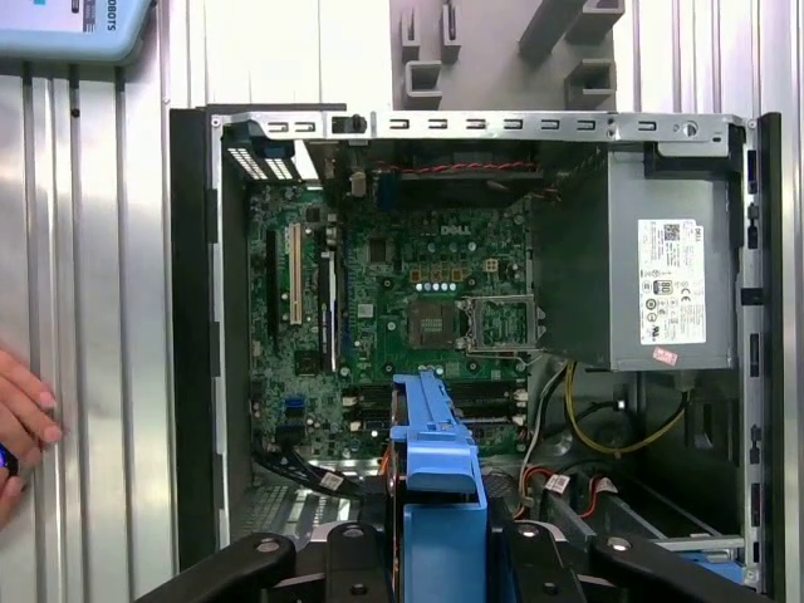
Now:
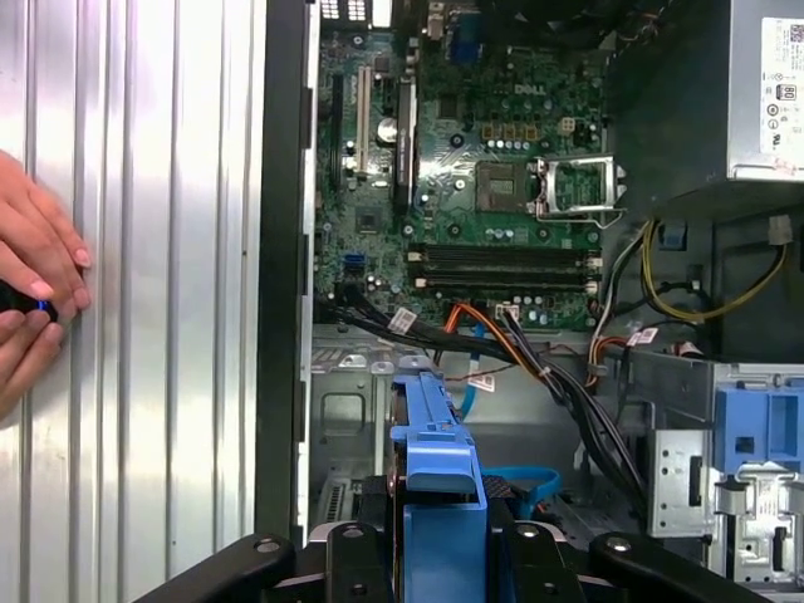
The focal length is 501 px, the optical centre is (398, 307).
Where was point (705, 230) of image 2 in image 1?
hidden
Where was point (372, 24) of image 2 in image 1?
[301, 178]
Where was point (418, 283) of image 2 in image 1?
[353, 427]
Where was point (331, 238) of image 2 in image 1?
[272, 382]
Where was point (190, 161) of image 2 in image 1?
[138, 310]
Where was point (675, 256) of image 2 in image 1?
[601, 376]
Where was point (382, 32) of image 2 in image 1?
[312, 184]
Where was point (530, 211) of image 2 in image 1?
[460, 347]
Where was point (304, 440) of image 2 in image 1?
out of view
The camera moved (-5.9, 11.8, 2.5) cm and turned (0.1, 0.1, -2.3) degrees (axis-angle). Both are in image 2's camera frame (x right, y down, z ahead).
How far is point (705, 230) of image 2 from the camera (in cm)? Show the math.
In image 1: hidden, so can't triangulate
Depth ≈ 43.7 cm
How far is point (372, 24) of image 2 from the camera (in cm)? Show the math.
In image 1: (301, 178)
Lens distortion: small
Corrected for the turn = (301, 178) rotated by (-0.1, -0.1, 2.3) degrees = (305, 175)
Shift in y = 175 − 24 = 151 px
Pixels from centre = 175 − 307 = -132 px
Depth = (focal length × move down − pixels from centre × move ahead) ÷ shift = (501 × 11.8 − (-132) × 2.5) ÷ 151 = (5911.8 − (-330)) ÷ 151 = 6241.8 ÷ 151 = 41.3 cm
